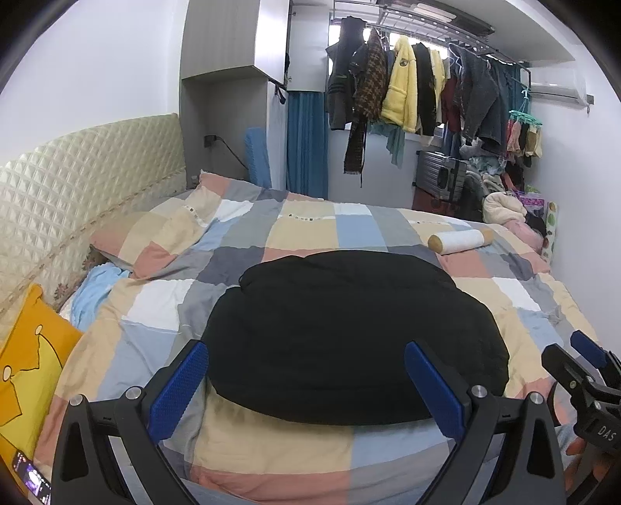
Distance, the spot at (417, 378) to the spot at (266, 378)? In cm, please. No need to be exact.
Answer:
22 centimetres or so.
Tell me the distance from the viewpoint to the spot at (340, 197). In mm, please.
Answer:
That's 2531 millimetres.
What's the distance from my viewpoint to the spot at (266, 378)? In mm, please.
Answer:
Estimated at 267 millimetres.
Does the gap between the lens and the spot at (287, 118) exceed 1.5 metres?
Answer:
yes
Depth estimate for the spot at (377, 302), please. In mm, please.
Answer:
It's roughly 349 millimetres from the lens.
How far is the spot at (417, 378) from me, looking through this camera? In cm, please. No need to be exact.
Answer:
9 centimetres from the camera.
